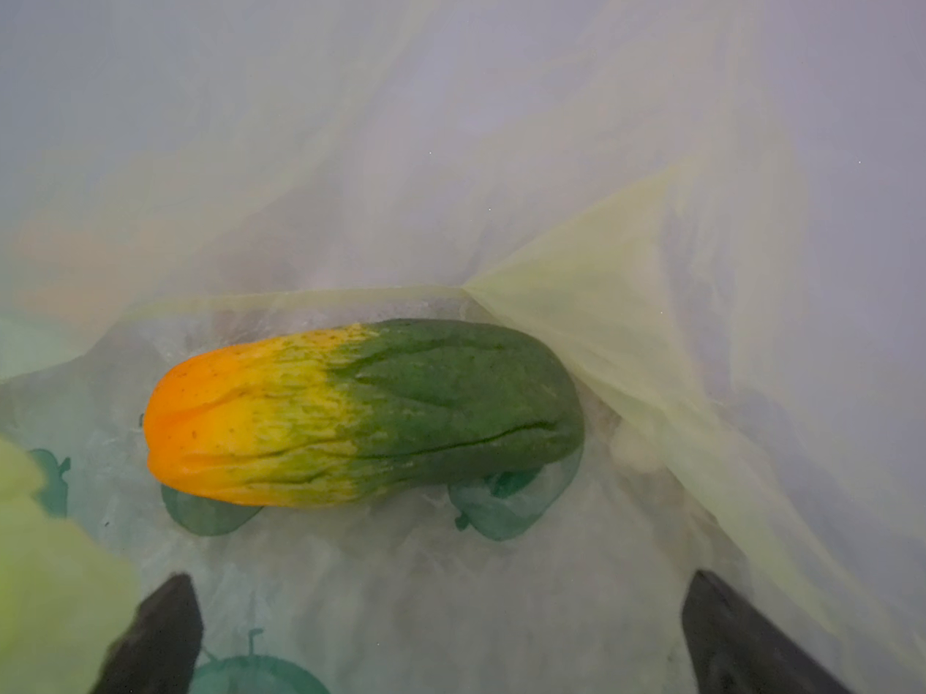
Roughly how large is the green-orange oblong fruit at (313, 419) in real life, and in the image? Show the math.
Actual size ~ 12.6 cm
Edge pixels: (149, 449), (567, 373)
Apparent size = sqrt((567 - 149)**2 + (449 - 373)**2) = 425 px
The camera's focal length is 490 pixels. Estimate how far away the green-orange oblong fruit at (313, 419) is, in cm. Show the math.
Distance from the camera = focal length * actual size / apparent size = 490 * 12.6 / 425 = 14.5 cm
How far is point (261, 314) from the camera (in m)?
0.186
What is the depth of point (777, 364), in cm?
18.1
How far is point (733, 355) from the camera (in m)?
0.182
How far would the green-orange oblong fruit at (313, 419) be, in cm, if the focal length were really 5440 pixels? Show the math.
Distance from the camera = focal length * actual size / apparent size = 5440 * 12.6 / 425 = 161.3 cm
